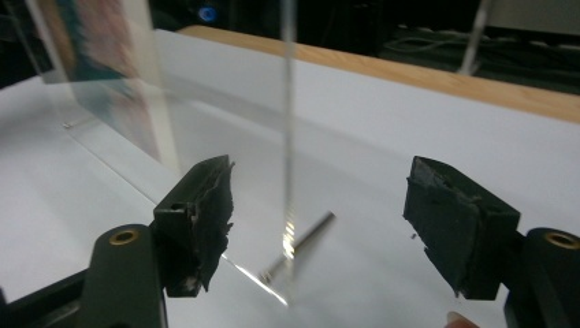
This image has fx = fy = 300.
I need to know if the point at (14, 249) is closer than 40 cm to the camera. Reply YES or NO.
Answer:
YES
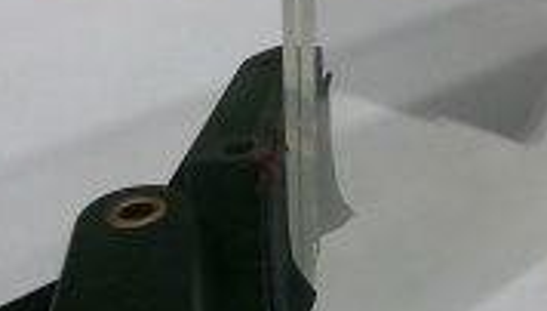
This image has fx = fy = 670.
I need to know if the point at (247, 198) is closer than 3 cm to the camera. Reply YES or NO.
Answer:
NO
